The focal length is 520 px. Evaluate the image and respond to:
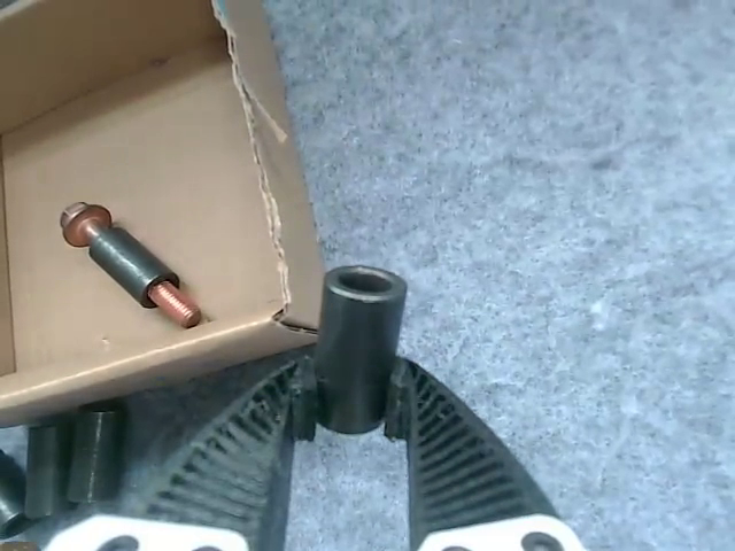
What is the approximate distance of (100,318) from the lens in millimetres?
224

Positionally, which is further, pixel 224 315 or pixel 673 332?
pixel 224 315

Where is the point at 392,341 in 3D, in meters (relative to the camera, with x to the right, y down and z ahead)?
(0.002, 0.014, 0.108)

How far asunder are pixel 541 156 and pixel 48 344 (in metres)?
0.221

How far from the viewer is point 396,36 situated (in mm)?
215

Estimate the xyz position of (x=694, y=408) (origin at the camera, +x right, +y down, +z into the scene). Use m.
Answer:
(0.099, 0.042, 0.163)

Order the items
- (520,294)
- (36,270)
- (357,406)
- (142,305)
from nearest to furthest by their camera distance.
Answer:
(357,406) → (520,294) → (142,305) → (36,270)

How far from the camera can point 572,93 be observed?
192 millimetres

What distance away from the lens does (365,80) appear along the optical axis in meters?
0.215

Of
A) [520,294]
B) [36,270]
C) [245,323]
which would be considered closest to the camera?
[245,323]

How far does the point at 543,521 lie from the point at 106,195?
0.230 meters

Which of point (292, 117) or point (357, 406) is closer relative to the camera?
point (357, 406)

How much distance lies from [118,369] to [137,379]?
0.052 feet

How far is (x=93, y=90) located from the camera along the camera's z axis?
0.247m

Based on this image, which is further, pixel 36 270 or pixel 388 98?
pixel 36 270

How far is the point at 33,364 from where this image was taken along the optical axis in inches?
9.00

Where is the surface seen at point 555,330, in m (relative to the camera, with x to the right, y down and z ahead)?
(0.060, 0.019, 0.178)

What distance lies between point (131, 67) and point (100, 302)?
0.109 m

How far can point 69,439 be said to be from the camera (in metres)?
0.208

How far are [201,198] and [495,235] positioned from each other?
0.411 feet

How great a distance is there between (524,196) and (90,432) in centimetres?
18.8

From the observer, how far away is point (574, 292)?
0.179 m

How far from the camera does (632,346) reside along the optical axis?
0.562 ft
